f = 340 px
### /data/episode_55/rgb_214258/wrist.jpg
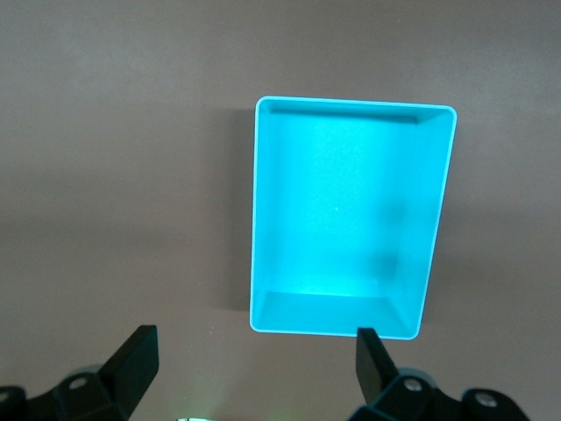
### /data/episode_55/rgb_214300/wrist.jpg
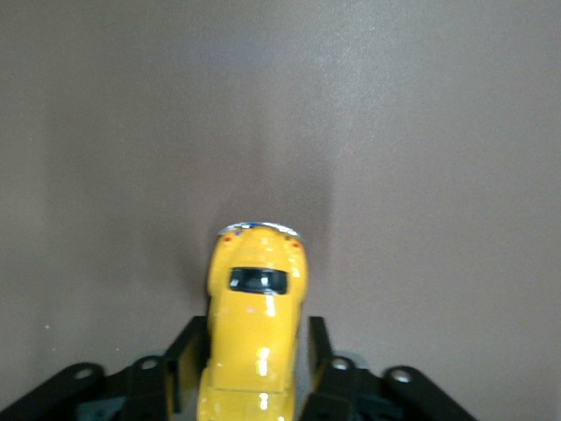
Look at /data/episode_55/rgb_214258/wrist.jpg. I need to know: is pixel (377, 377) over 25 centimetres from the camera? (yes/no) No.
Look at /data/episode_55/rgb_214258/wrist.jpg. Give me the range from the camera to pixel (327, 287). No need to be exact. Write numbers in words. Fifty-seven centimetres.
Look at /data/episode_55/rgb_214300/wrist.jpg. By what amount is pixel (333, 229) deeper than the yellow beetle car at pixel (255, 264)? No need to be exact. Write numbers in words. Four centimetres.
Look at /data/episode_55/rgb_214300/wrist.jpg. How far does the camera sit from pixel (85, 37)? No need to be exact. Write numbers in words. Sixteen centimetres.
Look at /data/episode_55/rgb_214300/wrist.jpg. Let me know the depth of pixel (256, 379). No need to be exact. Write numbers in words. Fourteen centimetres.
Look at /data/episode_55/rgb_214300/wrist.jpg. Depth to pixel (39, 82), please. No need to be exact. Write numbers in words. Sixteen centimetres.
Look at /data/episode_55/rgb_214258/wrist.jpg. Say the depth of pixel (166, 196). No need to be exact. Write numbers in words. Fifty-four centimetres.
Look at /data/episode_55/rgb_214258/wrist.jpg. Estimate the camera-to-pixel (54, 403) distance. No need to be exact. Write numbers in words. Ten centimetres.
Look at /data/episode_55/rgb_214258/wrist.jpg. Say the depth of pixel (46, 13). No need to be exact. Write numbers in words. Forty-eight centimetres.
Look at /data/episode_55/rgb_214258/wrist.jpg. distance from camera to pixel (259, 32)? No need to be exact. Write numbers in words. Forty-eight centimetres.
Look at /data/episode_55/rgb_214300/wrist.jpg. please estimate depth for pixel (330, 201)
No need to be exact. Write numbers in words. Eighteen centimetres.
